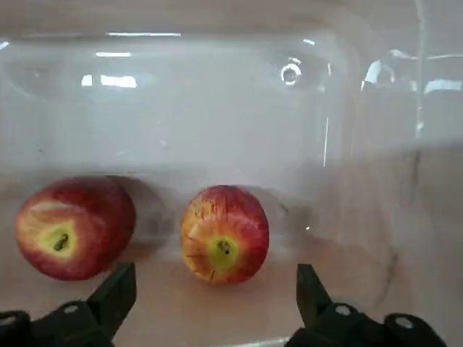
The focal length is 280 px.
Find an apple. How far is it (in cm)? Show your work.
Pixel: (223, 232)
Opposite edges: (224, 185), (224, 283)
Span in the image = 283 - 185 = 98 px
Physical span ≈ 6.9 cm
Distance = focal length * physical span / span in the image = 280 * 6.9 / 98 = 19.7 cm
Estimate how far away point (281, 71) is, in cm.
22.2
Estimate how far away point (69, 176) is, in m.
0.25
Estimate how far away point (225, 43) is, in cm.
22.0
